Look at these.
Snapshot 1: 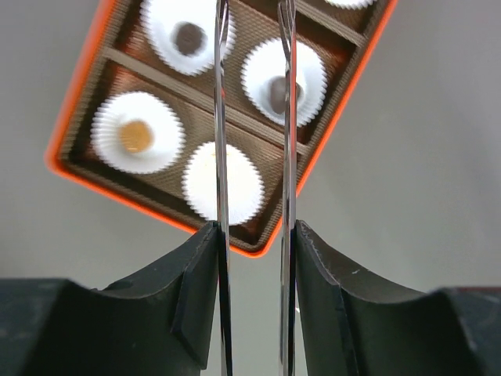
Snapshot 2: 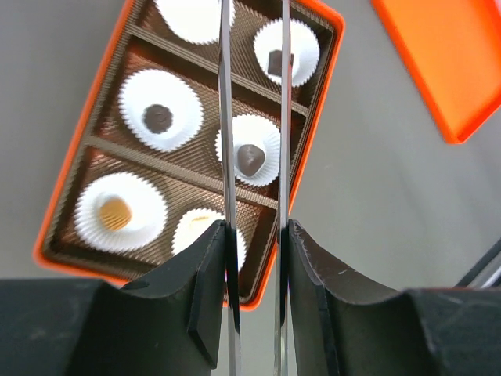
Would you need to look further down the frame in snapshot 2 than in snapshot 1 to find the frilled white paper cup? yes
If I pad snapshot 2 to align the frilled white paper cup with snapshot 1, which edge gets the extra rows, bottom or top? bottom
